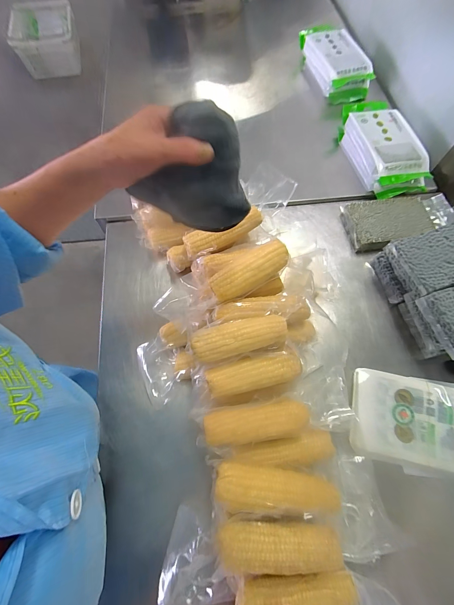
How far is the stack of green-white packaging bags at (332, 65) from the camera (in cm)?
79.3
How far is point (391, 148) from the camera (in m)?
0.621
